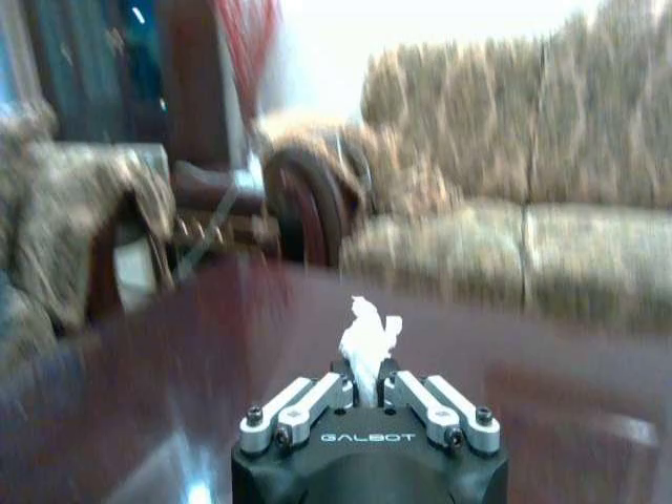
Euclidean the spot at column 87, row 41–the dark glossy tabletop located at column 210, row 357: 2.61 m.
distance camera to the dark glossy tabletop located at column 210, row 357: 0.45 m.
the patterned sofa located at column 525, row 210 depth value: 1.29 m.
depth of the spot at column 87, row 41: 2.25 m.
